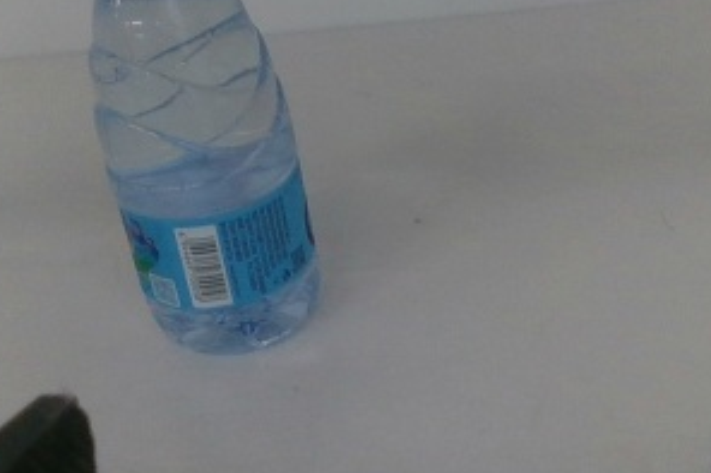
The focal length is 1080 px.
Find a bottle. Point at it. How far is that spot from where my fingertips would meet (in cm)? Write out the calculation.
Where the fingertips would meet: at (408, 467), depth ≈ 11.9 cm
Bottle: at (195, 133), depth ≈ 34.1 cm
Ahead = object depth - fingertip depth = 34.1 - 11.9 = 22.2 cm
Right of the fingertips ≈ -5.5 cm
Down from the fingertips ≈ -4.6 cm
Straight-line distance = √(ahead² + right² + down²) = √(22.2² + (-5.5)² + (-4.6)²) = 23.3 cm
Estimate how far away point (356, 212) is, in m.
0.468
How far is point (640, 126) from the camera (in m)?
0.502
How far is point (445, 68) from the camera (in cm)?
58.2
